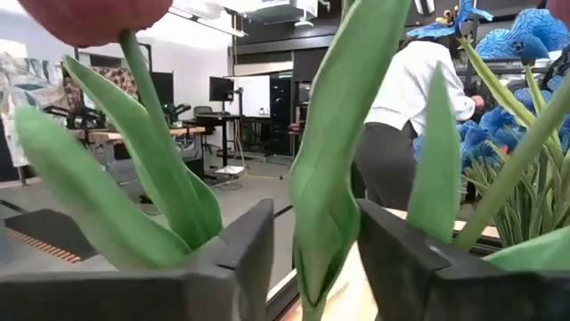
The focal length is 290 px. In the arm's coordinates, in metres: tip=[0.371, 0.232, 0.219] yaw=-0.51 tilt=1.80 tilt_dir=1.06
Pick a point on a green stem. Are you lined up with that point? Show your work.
Green stem: pixel (141, 72)
Spot straight below the gripper: (313, 259)
Gap right in the picture ≈ -0.050 m
Gap up in the picture ≈ -0.028 m (measured parallel to the ground, though from here the point appears above the landing spot)
Picture right, in the arm's axes = (cos(yaw), sin(yaw)) = (cos(-0.51), sin(-0.51)) = (0.873, -0.488)
Picture up, in the arm's axes = (-sin(yaw), cos(yaw)) = (0.488, 0.873)
Move = gap right · picture right + gap up · picture up = -0.050 · (0.873, -0.488) + (-0.028) · (0.488, 0.873) = (-0.057, 0.000) m
New position = tip + move = (0.371, 0.232) + (-0.057, 0.000) = (0.314, 0.232) m
Distance to move = √((-0.057)² + 0.000²) = 0.057 m
Lined up (within 0.02 m)? 0.057 ≥ 0.02, so no
